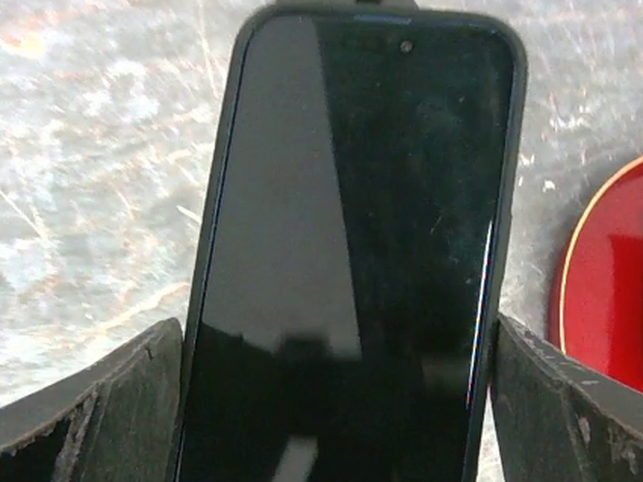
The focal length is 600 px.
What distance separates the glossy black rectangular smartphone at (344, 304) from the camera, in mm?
The depth is 140mm.
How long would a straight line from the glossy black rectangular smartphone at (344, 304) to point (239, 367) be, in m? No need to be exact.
About 0.03m apart.
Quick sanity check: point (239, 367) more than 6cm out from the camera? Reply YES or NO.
YES
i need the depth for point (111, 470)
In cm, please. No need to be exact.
10cm, roughly.
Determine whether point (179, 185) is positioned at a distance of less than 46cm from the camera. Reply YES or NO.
YES
